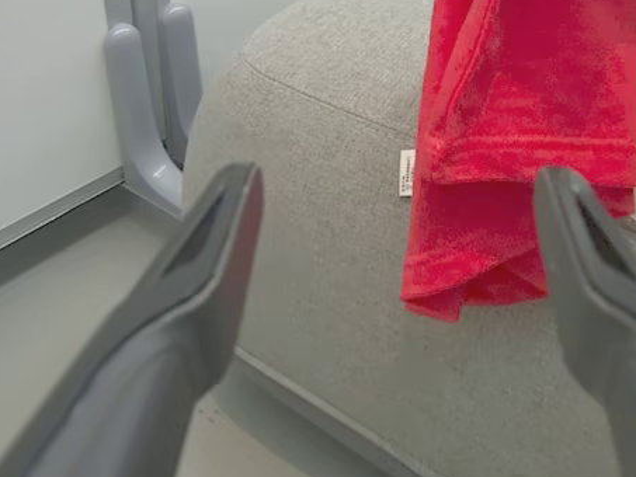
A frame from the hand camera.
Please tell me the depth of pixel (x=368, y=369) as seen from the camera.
434 mm

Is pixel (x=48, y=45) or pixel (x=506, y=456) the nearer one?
pixel (x=506, y=456)

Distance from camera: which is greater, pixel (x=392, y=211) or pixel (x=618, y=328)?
pixel (x=392, y=211)

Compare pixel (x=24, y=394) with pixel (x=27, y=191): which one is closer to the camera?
pixel (x=24, y=394)

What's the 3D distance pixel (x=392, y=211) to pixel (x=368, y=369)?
113 mm

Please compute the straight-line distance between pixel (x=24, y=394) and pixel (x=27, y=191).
211 mm

